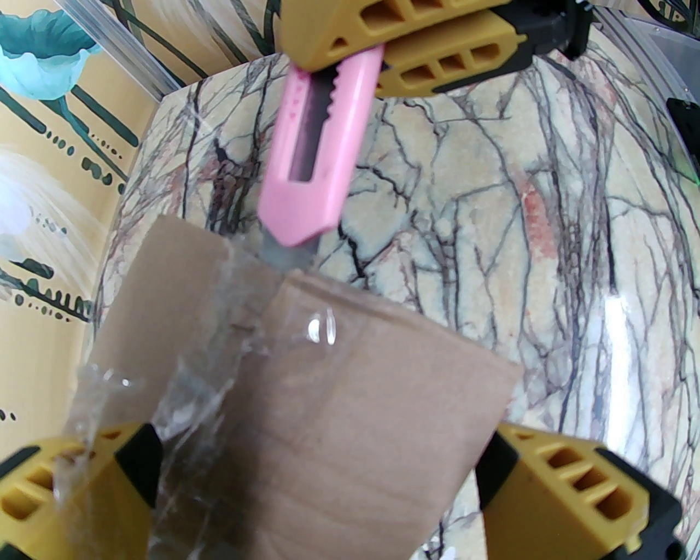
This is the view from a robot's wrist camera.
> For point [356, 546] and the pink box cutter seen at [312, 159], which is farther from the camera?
pink box cutter seen at [312, 159]
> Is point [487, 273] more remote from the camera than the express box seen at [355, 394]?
Yep.
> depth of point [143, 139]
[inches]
20.3
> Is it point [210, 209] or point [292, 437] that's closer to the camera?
point [292, 437]
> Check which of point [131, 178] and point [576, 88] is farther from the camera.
point [131, 178]
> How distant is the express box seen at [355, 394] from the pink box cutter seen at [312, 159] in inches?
2.4
